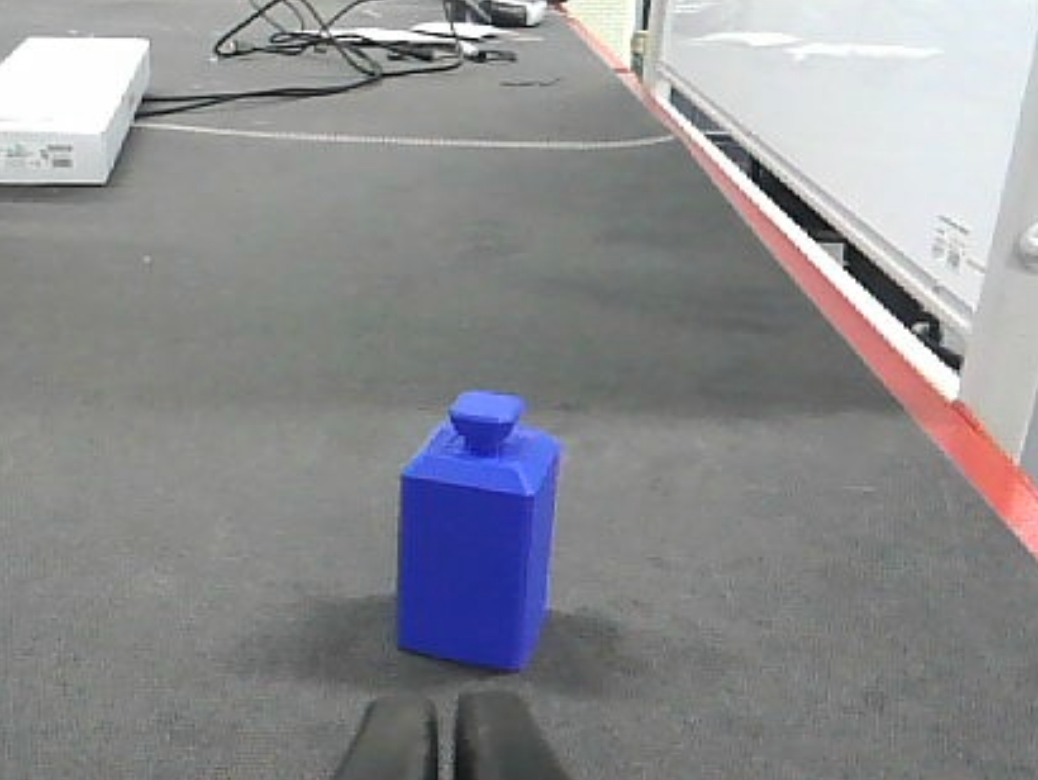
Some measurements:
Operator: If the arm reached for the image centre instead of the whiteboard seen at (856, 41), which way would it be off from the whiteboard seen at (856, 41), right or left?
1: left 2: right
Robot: 1
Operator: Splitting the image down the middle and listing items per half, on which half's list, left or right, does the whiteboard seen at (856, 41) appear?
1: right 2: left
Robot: 1
